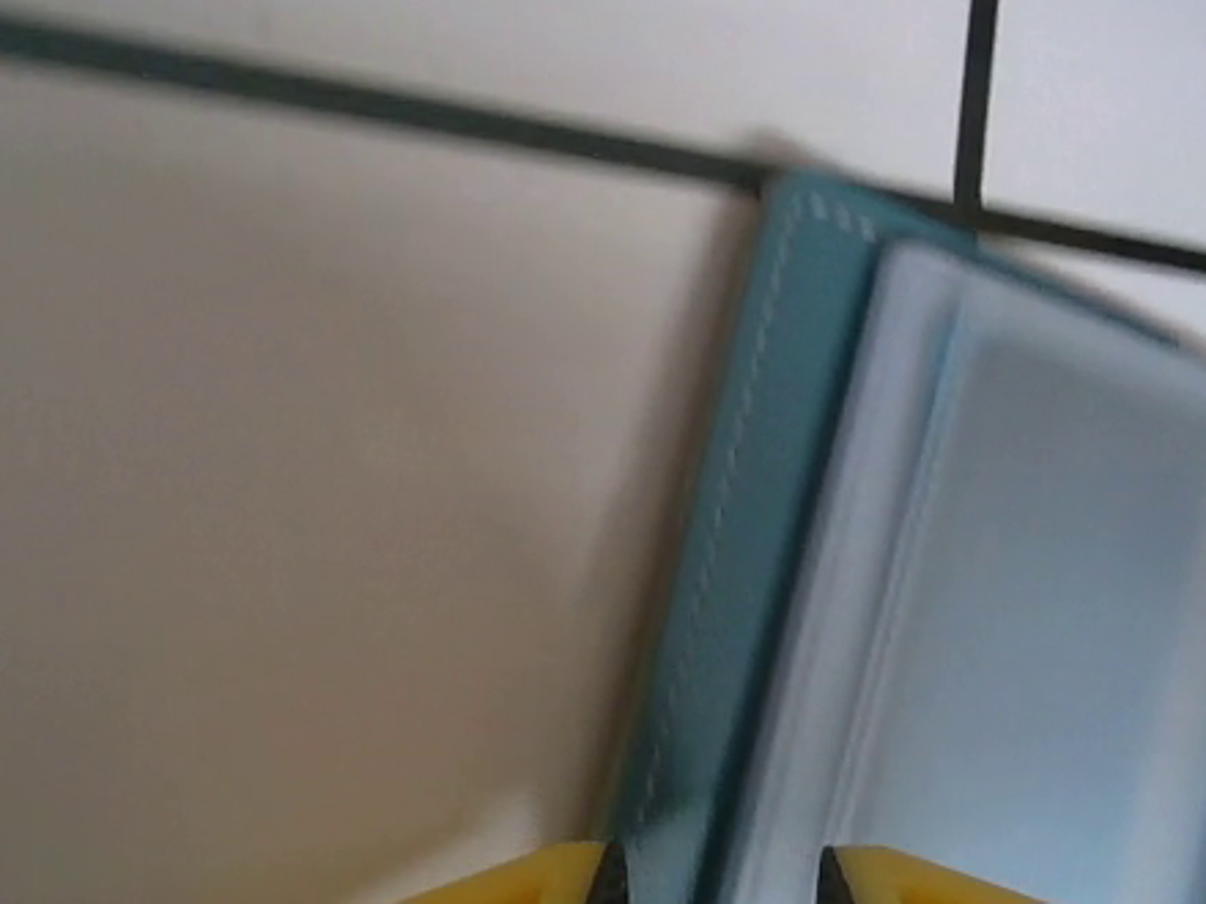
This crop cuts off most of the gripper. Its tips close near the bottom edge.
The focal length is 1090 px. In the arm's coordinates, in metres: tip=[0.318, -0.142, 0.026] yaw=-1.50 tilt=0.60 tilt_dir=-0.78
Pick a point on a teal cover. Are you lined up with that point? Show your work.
Teal cover: at (763, 521)
Where the gripper would land if it went straight down: (662, 842)
Offset right in the image ≈ 0.010 m
Offset up in the image ≈ 0.031 m
Image right, in the arm's axes = (cos(yaw), sin(yaw)) = (cos(-1.50), sin(-1.50)) = (0.071, -0.997)
Image up, in the arm's axes = (-sin(yaw), cos(yaw)) = (0.997, 0.071)
Move = offset right · image right + offset up · image up = 0.010 · (0.071, -0.997) + 0.031 · (0.997, 0.071) = (0.032, -0.008) m
Goal = tip + move = (0.318, -0.142) + (0.032, -0.008) = (0.350, -0.150) m
Distance to move = √(0.032² + (-0.008)²) = 0.033 m
Lined up (within 0.02 m)? 0.033 ≥ 0.02, so no
